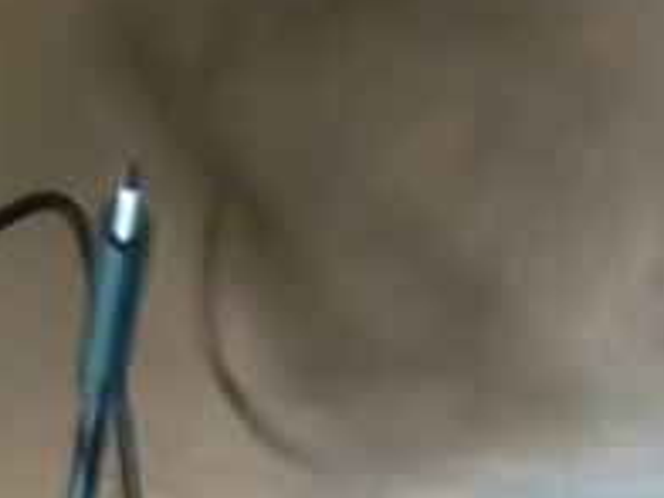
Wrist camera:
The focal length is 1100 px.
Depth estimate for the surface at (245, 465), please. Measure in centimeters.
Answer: ~29.3cm
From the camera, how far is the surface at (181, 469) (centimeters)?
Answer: ~30.5cm
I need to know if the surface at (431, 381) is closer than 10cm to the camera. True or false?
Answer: false
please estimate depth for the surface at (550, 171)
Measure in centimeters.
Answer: ~25.5cm
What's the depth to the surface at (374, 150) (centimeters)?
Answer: ~28.0cm
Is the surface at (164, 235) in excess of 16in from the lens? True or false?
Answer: false
